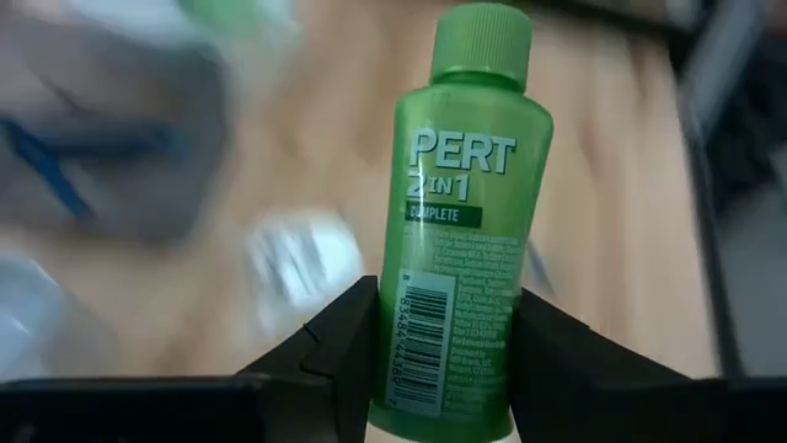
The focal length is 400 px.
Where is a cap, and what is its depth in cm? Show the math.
Location: (483, 30)
Opposite edges: (435, 39), (528, 48)
Apparent size = √((528 - 435)² + (48 - 39)²) = 93 px
Real size ≈ 2.1 cm
Distance = focal length × real size / apparent size = 400 × 2.1 / 93 = 9.0 cm
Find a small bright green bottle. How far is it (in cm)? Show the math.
Location: (465, 234)
Opposite edges: (387, 216), (531, 230)
Apparent size = √((531 - 387)² + (230 - 216)²) = 145 px
Real size ≈ 3.2 cm
Distance = focal length × real size / apparent size = 400 × 3.2 / 145 = 8.8 cm
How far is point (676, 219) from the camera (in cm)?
38.2
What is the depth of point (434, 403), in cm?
8.2
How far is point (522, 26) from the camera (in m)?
0.087
